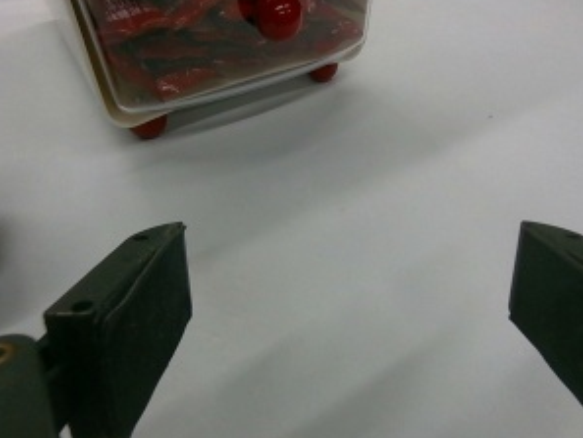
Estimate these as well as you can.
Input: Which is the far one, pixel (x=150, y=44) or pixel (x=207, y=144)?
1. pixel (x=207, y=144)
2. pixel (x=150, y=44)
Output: 1. pixel (x=207, y=144)
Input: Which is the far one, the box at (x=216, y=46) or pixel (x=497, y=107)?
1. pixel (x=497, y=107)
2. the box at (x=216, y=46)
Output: 1. pixel (x=497, y=107)
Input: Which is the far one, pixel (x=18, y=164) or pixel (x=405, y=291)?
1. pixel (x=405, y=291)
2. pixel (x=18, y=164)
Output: 2. pixel (x=18, y=164)
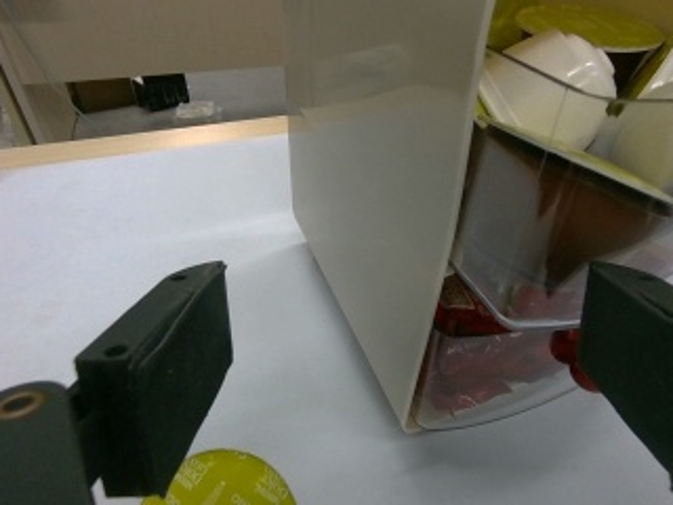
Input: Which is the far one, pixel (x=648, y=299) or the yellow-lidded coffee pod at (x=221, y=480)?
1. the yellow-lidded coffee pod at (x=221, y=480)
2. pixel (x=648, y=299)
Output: 1. the yellow-lidded coffee pod at (x=221, y=480)
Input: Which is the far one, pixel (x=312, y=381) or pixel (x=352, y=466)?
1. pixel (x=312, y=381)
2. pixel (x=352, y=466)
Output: 1. pixel (x=312, y=381)
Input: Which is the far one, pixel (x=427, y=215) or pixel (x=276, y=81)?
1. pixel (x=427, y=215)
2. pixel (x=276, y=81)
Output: 2. pixel (x=276, y=81)
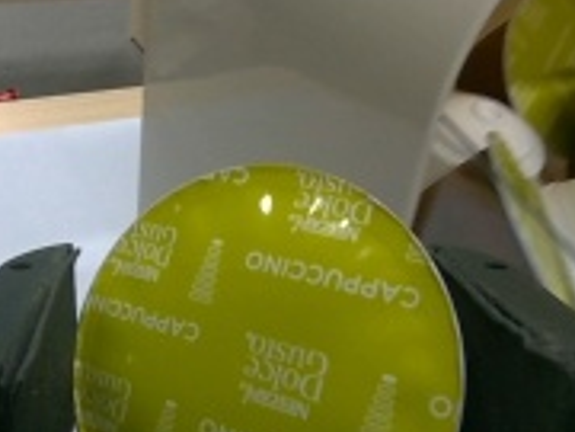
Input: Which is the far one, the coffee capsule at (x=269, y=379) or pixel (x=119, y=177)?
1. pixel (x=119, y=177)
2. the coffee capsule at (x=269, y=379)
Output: 1. pixel (x=119, y=177)
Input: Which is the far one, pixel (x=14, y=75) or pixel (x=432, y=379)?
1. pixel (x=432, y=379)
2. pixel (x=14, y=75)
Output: 2. pixel (x=14, y=75)
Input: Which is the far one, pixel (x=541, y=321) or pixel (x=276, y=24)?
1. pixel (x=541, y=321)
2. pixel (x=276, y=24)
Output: 2. pixel (x=276, y=24)
